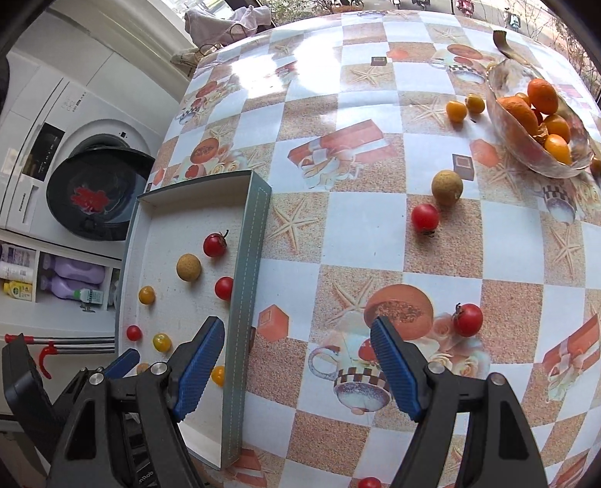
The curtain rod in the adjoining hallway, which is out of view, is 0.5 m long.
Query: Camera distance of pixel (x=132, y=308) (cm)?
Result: Pixel (x=132, y=308) has a depth from the camera of 27.0 cm.
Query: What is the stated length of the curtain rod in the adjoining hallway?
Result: 0.5 m
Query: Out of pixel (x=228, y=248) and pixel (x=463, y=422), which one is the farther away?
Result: In this photo, of pixel (x=228, y=248) and pixel (x=463, y=422), the more distant one is pixel (x=228, y=248).
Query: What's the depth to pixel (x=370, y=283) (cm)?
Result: In camera coordinates, pixel (x=370, y=283) has a depth of 17.3 cm.
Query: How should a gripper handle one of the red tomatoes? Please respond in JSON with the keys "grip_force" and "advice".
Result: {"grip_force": "low", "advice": "Close the fingers gently around the sides of the tomato and lift it slowly so that the skin is not crushed."}
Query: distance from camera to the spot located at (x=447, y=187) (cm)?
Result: The estimated depth of the spot located at (x=447, y=187) from the camera is 14.4 cm.
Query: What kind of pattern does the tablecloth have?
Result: The tablecloth has a checked pattern of pale and sandy brown squares, decorated with starfish, cups and other printed images.
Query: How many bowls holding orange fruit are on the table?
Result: There is one bowl holding orange fruit on the table.
